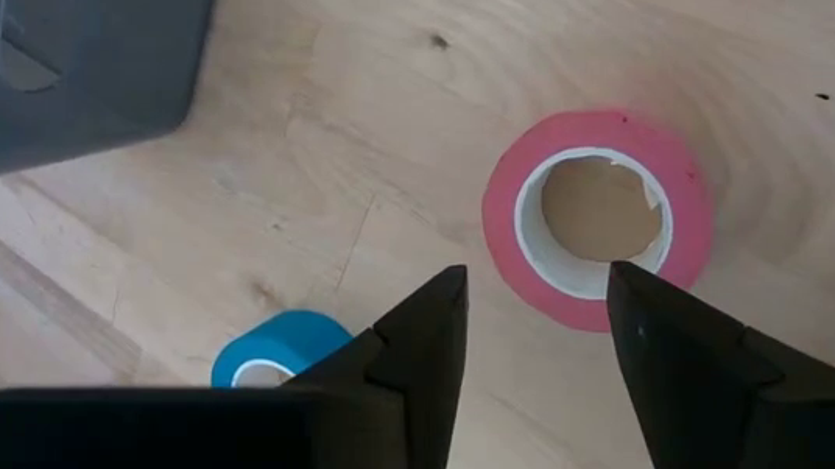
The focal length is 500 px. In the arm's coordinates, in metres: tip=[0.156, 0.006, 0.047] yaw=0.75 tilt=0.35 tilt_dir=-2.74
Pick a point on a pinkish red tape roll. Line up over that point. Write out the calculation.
Pinkish red tape roll: at (556, 279)
Going straight down, the gripper lands at: (579, 213)
Offset right in the image ≈ -0.002 m
Offset up in the image ≈ -0.014 m
Image right, in the arm's axes = (cos(yaw), sin(yaw)) = (cos(0.75), sin(0.75)) = (0.732, 0.682)
Image up, in the arm's axes = (-sin(yaw), cos(yaw)) = (-0.682, 0.732)
Move = offset right × image right + offset up × image up = -0.002 × (0.732, 0.682) + (-0.014) × (-0.682, 0.732) = (0.008, -0.012) m
New position = tip + move = (0.156, 0.006) + (0.008, -0.012) = (0.164, -0.006) m
Length of the move = √(0.008² + (-0.012)²) = 0.014 m
Lined up already (within 0.02 m)? 0.014 < 0.02, so yes
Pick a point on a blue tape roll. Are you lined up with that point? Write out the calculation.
Blue tape roll: at (301, 335)
Going straight down, the gripper lands at: (579, 213)
Offset right in the image ≈ -0.103 m
Offset up in the image ≈ -0.055 m
Image right, in the arm's axes = (cos(yaw), sin(yaw)) = (cos(0.75), sin(0.75)) = (0.732, 0.682)
Image up, in the arm's axes = (-sin(yaw), cos(yaw)) = (-0.682, 0.732)
Move = offset right × image right + offset up × image up = -0.103 × (0.732, 0.682) + (-0.055) × (-0.682, 0.732) = (-0.038, -0.111) m
New position = tip + move = (0.156, 0.006) + (-0.038, -0.111) = (0.118, -0.105) m
Length of the move = √((-0.038)² + (-0.111)²) = 0.117 m
Lined up (within 0.02 m)? 0.117 ≥ 0.02, so no
